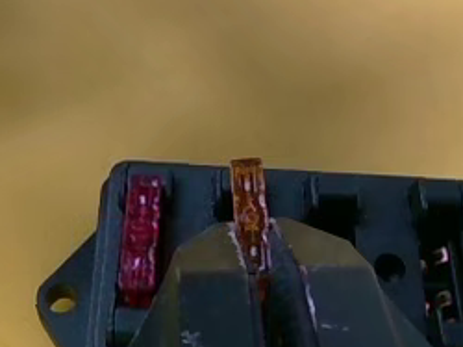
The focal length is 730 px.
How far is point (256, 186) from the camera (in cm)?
10.9
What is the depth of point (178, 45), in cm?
17.1
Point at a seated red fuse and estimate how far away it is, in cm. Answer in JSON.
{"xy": [143, 238], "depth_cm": 11.6}
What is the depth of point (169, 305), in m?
0.073
